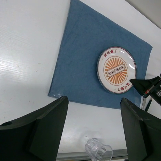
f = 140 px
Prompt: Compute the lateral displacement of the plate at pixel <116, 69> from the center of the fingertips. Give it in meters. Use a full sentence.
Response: Compared with the fingertips, the plate at pixel <116, 69> sits off to the side by 0.077 m right.

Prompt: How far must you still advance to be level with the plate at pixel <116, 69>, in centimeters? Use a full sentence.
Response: In the pointing direction, the distance still to close between the jaws and the plate at pixel <116, 69> is 33.4 cm.

